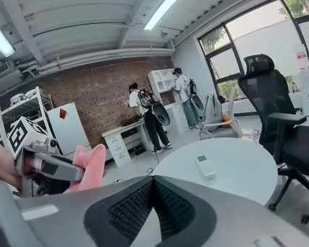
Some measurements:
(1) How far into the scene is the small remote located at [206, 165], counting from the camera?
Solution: approximately 0.37 m
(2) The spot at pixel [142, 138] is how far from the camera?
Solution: approximately 2.62 m
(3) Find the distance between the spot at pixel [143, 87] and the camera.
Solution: approximately 3.01 m
